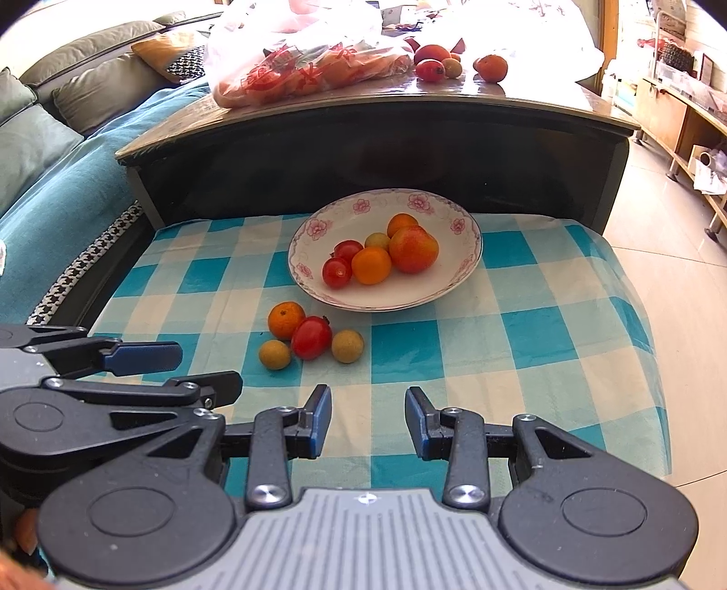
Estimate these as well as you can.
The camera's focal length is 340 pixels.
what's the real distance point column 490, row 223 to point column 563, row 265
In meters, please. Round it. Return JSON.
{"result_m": 0.10}
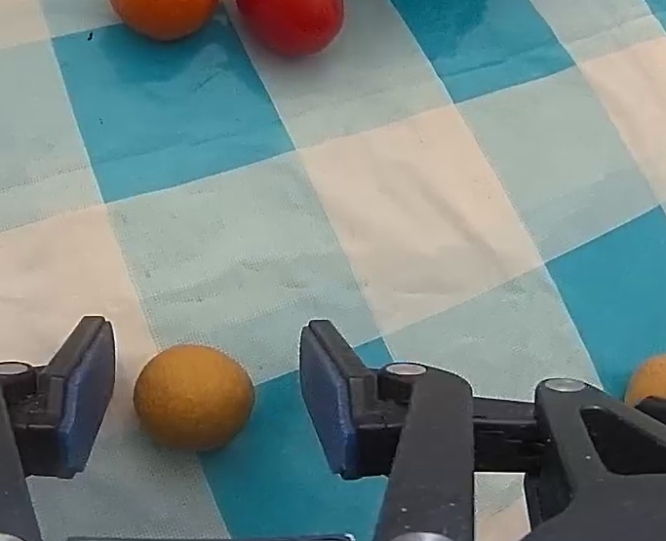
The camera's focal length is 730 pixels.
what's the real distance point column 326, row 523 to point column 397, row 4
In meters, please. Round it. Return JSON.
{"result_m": 0.17}
